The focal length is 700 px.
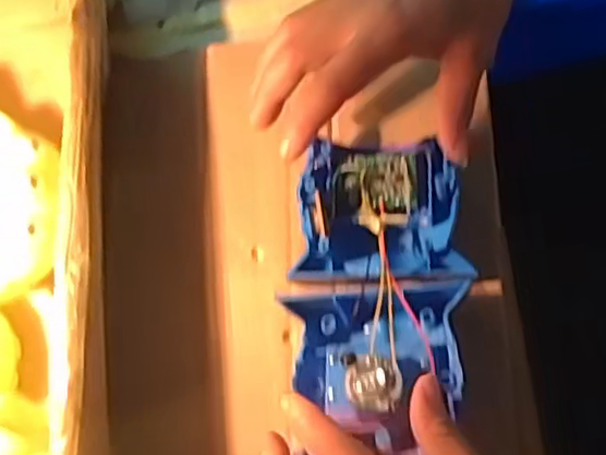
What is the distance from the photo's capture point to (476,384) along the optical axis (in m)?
0.371

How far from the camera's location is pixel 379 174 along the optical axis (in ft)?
1.212

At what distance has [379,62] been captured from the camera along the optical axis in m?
0.303

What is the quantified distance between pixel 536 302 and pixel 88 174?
360 millimetres

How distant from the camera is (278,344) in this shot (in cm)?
38.4

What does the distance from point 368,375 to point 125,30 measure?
0.904ft

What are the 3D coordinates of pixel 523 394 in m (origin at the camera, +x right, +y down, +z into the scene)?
(0.119, 0.090, 0.367)

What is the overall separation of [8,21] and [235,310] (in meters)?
0.256

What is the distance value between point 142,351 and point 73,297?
61 mm

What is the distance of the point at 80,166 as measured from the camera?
1.194 ft

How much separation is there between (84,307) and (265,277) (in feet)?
0.314

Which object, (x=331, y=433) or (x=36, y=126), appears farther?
(x=36, y=126)

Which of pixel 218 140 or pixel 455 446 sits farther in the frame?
pixel 218 140

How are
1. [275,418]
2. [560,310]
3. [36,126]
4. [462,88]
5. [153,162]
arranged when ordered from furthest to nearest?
[560,310]
[36,126]
[153,162]
[275,418]
[462,88]

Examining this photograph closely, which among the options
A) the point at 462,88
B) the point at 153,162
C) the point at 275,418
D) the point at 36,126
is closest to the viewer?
the point at 462,88

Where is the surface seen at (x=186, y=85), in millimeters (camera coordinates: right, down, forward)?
(-68, -85, 427)

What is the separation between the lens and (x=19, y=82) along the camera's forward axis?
18.40 inches

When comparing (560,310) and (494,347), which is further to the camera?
(560,310)

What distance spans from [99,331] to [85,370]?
0.020m

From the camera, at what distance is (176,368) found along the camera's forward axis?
393 mm

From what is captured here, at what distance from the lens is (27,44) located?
0.470 meters

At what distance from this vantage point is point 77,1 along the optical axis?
38.3 centimetres

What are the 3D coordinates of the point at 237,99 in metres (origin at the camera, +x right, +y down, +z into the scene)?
(-0.037, -0.073, 0.404)
